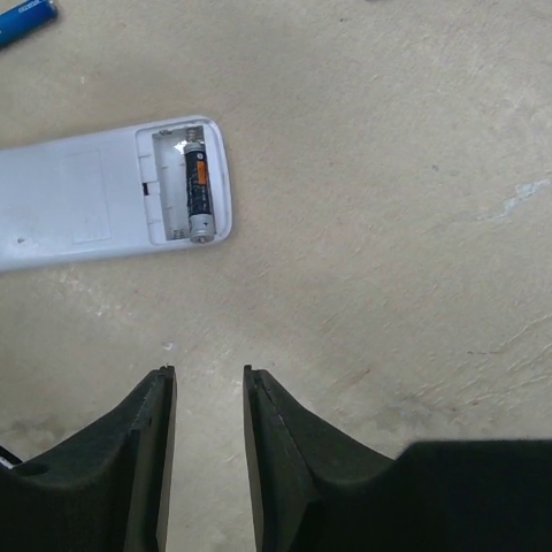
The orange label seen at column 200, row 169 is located 9.1 centimetres from the end effector's fingertips.
